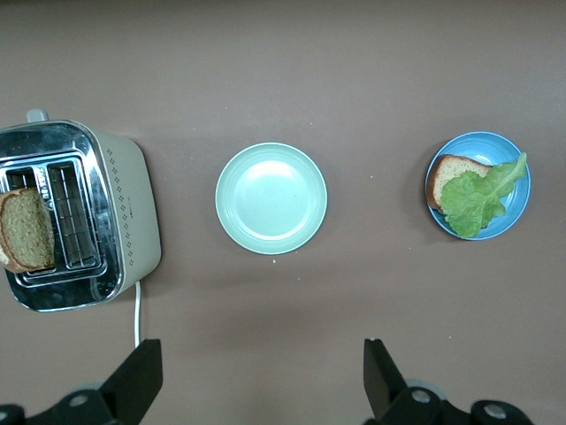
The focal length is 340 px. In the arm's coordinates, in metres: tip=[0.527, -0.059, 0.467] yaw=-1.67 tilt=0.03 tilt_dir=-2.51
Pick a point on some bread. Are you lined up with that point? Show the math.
Bread: pixel (26, 230)
Where the gripper would land: (275, 221)
Offset right in the image ≈ -0.311 m
Offset up in the image ≈ 0.022 m, after correcting for the viewing angle (in raw pixels, the point is below the landing spot)
Image right, in the arm's axes = (cos(yaw), sin(yaw)) = (cos(-1.67), sin(-1.67)) = (-0.099, -0.995)
Image up, in the arm's axes = (-sin(yaw), cos(yaw)) = (0.995, -0.099)
Move = offset right × image right + offset up × image up = -0.311 × (-0.099, -0.995) + 0.022 × (0.995, -0.099) = (0.053, 0.307) m
New position = tip + move = (0.527, -0.059) + (0.053, 0.307) = (0.580, 0.248) m
Distance to move = √(0.053² + 0.307²) = 0.312 m
Lined up (within 0.02 m)? 0.312 ≥ 0.02, so no
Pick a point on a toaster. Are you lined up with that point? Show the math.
Toaster: pixel (89, 174)
Where the gripper would land: (275, 221)
Offset right in the image ≈ -0.235 m
Offset up in the image ≈ 0.090 m
Image right, in the arm's axes = (cos(yaw), sin(yaw)) = (cos(-1.67), sin(-1.67)) = (-0.099, -0.995)
Image up, in the arm's axes = (-sin(yaw), cos(yaw)) = (0.995, -0.099)
Move = offset right × image right + offset up × image up = -0.235 × (-0.099, -0.995) + 0.090 × (0.995, -0.099) = (0.113, 0.225) m
New position = tip + move = (0.527, -0.059) + (0.113, 0.225) = (0.640, 0.166) m
Distance to move = √(0.113² + 0.225²) = 0.252 m
Lined up (within 0.02 m)? 0.252 ≥ 0.02, so no
